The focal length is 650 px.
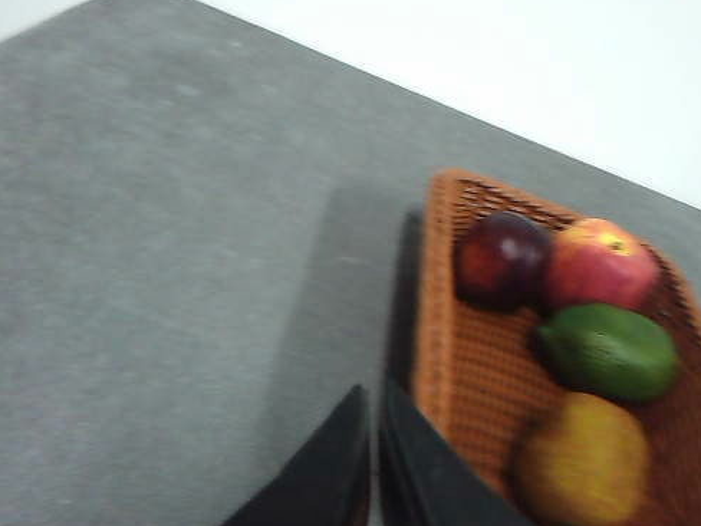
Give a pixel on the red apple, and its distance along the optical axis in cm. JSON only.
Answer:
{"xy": [601, 266], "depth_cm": 40.4}

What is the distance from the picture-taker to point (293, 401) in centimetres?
32.8

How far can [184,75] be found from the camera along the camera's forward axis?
56.1 centimetres

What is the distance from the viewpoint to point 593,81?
70.8cm

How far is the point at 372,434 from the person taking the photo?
33.1cm

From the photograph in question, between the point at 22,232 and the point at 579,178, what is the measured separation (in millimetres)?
560

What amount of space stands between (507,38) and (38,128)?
478mm

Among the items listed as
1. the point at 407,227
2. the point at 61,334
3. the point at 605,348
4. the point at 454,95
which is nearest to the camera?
the point at 61,334

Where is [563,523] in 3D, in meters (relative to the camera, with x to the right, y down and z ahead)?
(0.095, 0.117, 0.293)

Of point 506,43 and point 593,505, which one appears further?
point 506,43

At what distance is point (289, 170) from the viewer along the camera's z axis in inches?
19.63

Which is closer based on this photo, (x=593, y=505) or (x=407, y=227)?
(x=593, y=505)

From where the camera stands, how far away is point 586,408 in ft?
1.035

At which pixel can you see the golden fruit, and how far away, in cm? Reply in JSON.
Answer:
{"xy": [583, 462], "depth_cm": 29.3}

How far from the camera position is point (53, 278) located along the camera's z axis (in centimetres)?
33.5

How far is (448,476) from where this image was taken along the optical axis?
87 millimetres

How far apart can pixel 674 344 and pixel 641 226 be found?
11.31 inches

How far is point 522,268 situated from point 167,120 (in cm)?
28.2

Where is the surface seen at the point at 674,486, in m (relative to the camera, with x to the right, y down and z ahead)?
(0.175, 0.121, 0.352)
